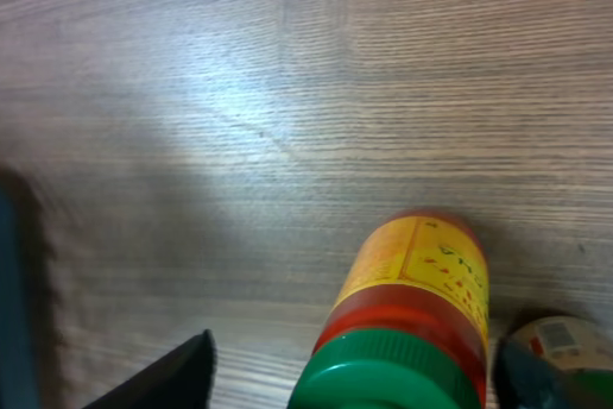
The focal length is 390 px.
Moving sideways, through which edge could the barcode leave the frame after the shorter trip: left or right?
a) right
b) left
a) right
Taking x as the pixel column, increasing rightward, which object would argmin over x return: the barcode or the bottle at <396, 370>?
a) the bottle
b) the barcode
a) the bottle
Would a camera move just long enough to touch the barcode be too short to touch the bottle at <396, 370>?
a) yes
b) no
b) no
